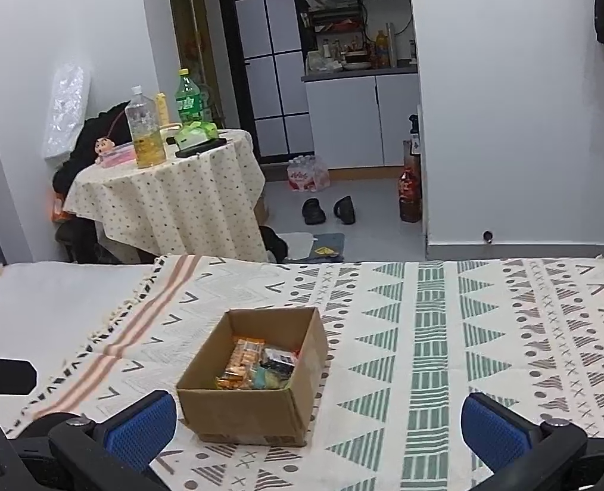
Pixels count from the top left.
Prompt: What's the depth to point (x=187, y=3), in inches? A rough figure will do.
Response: 128 inches.

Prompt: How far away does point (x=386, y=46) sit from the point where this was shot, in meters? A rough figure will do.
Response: The camera is 3.11 meters from point (x=386, y=46).

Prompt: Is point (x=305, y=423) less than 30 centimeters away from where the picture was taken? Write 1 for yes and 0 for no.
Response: 0

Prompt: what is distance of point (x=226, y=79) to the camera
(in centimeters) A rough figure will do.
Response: About 358 centimeters.

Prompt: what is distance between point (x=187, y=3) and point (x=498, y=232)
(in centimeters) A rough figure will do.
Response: Estimated: 305 centimeters.

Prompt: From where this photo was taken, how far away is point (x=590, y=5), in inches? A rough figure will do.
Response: Roughly 50 inches.

